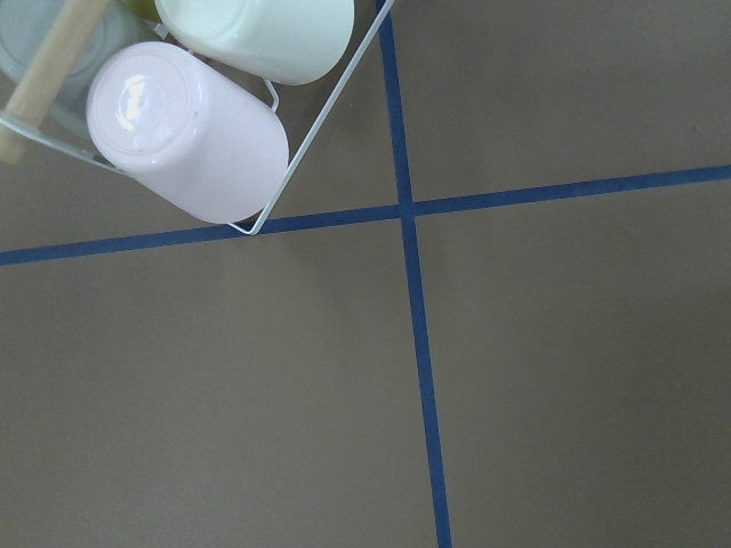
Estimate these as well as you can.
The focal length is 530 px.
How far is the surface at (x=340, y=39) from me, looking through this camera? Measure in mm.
288 mm.
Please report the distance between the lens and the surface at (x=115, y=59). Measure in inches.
9.0 in.
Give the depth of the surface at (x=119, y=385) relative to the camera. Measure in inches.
15.6 in.
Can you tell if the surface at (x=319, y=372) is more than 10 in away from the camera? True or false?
True.
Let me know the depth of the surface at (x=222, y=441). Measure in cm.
39.4 cm.
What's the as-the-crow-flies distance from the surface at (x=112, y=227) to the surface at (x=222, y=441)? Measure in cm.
17.8 cm.
